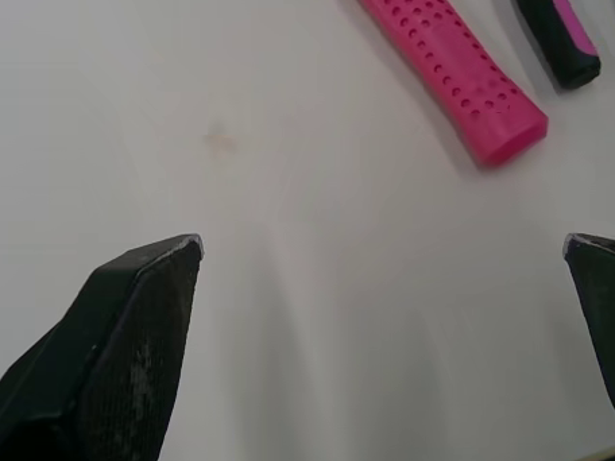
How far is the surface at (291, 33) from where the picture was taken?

17.1 centimeters

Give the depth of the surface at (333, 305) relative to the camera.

15.3 centimeters

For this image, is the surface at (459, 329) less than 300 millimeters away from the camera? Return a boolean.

true

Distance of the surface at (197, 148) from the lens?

16.4 centimeters

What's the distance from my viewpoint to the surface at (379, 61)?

16.7 centimeters

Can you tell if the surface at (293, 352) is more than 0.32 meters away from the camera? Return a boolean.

false

